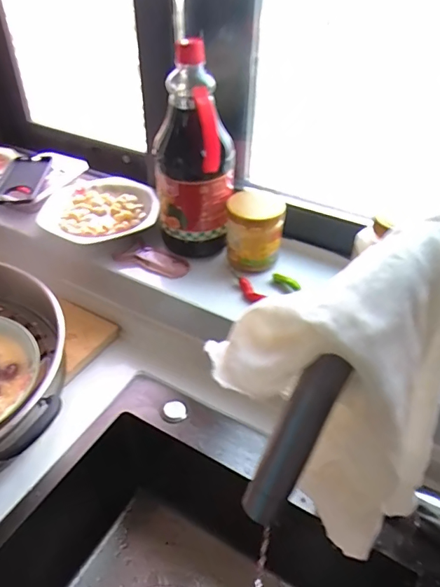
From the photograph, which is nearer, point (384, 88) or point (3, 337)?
point (3, 337)

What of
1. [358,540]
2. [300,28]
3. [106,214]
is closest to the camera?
[358,540]

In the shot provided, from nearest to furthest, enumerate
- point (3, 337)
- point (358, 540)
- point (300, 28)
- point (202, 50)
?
1. point (358, 540)
2. point (202, 50)
3. point (3, 337)
4. point (300, 28)

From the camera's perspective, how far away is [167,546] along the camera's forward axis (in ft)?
2.167

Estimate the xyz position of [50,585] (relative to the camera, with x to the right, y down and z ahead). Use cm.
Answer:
(-22.7, 39.1, 59.4)

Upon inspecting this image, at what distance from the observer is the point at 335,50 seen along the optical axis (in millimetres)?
733

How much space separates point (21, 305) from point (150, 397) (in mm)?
251

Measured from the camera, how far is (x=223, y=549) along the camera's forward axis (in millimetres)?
651

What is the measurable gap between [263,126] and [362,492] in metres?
0.593

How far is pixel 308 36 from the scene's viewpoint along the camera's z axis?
68.7 cm

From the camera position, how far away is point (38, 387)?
1.701 ft

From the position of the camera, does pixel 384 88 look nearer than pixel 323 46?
No

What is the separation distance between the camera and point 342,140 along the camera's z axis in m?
0.834

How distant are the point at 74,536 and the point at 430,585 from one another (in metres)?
0.447

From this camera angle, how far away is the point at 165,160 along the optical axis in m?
0.610

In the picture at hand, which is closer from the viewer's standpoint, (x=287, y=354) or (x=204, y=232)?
(x=287, y=354)

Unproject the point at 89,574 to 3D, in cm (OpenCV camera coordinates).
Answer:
(-18.4, 39.7, 62.6)

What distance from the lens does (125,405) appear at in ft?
2.011

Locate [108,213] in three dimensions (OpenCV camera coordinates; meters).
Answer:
(-0.194, -0.139, 0.775)

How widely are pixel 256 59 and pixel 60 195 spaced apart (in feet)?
1.300

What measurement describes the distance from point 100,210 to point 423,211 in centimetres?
64.4

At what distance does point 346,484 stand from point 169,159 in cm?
47.7

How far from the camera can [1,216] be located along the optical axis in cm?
77.5
